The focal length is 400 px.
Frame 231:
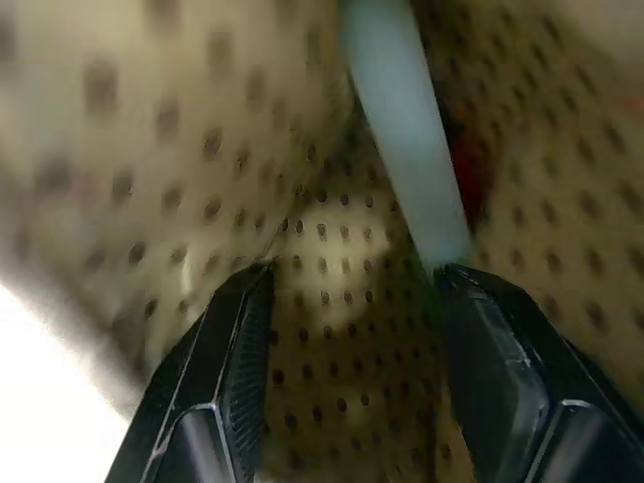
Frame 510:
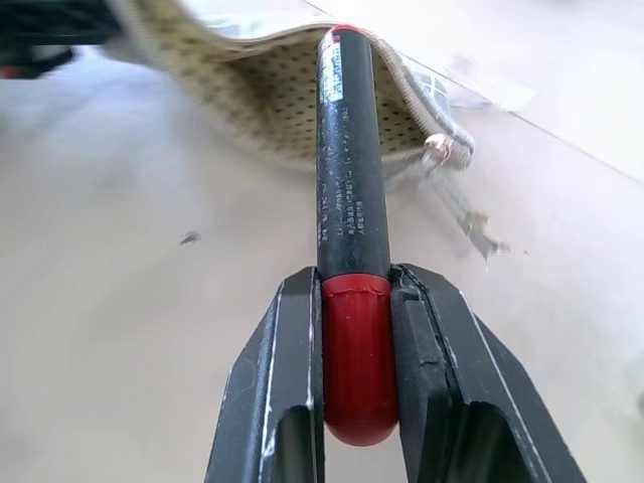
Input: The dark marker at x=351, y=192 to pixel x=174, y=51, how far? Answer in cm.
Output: 13.7
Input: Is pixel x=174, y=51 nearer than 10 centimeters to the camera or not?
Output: No.
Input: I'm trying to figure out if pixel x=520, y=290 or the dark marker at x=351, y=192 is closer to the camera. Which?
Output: dark marker at x=351, y=192
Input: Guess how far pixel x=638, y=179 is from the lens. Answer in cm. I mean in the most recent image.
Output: 24.2
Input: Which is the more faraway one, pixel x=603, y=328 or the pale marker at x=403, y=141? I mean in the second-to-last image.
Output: pale marker at x=403, y=141
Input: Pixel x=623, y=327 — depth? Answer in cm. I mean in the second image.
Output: 18.9
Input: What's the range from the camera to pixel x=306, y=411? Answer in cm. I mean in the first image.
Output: 10.8
